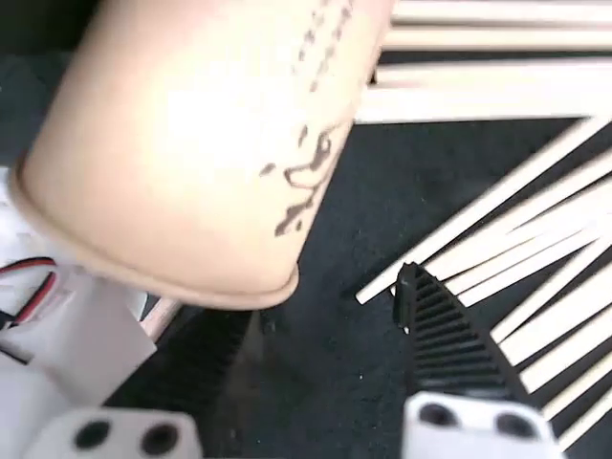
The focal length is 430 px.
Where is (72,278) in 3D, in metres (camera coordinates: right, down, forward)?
(-0.076, 0.018, 0.145)

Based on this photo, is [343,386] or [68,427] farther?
[343,386]

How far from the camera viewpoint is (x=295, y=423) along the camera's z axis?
206 mm

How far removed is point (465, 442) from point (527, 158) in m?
0.13

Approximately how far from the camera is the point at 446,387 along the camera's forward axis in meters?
0.09

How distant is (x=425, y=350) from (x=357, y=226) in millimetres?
73

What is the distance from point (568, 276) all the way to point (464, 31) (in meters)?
0.12

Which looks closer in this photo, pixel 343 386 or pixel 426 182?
pixel 426 182

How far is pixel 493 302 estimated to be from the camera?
0.19 m

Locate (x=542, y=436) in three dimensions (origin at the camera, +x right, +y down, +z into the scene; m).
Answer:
(0.041, 0.036, 0.074)

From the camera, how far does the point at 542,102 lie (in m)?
0.16

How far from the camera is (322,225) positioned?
0.16 m

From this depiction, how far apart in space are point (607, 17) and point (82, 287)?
20.1 cm

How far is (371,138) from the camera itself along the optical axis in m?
0.15

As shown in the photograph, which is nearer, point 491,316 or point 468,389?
point 468,389

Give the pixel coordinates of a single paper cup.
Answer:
(191, 143)

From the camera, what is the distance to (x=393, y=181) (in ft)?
0.53

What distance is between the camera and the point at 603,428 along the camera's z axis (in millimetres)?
246
